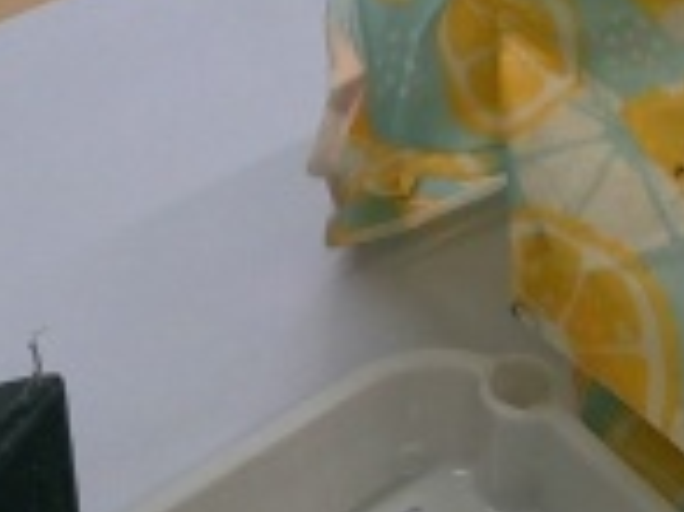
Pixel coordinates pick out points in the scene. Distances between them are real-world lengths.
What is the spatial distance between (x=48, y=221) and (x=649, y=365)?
0.647 ft

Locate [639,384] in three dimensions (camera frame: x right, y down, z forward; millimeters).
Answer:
(52, 22, 171)

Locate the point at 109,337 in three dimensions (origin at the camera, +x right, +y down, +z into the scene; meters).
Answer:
(-0.061, 0.022, 0.273)

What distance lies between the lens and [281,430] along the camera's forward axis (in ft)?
0.66

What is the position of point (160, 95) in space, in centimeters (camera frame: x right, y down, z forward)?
(-5.9, -5.2, 34.4)

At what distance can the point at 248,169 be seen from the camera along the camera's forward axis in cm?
31.4

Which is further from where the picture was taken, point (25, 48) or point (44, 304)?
point (25, 48)

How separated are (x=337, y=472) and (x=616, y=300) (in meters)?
0.07

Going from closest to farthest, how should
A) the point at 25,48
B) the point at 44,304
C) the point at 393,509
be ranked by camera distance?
the point at 393,509 < the point at 44,304 < the point at 25,48

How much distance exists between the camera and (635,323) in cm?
17.1

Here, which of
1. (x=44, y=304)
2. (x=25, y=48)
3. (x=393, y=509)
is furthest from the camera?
(x=25, y=48)

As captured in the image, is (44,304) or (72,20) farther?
(72,20)

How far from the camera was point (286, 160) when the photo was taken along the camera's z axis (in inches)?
12.39

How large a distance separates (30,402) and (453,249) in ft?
0.67

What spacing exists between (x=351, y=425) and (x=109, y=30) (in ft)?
0.71

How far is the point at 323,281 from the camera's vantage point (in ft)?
0.91

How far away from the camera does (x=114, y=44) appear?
0.37 meters

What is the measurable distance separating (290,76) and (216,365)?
0.393 ft

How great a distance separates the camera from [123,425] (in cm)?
25.2

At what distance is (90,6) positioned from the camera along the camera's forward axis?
0.38 meters

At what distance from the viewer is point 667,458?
19.4 cm

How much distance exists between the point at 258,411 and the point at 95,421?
0.04 meters
